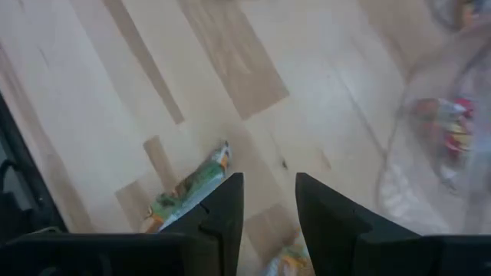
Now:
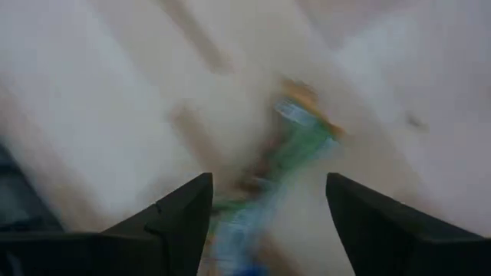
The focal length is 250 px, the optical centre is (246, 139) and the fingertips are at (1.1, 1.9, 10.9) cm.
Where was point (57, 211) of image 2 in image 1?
[59, 204]
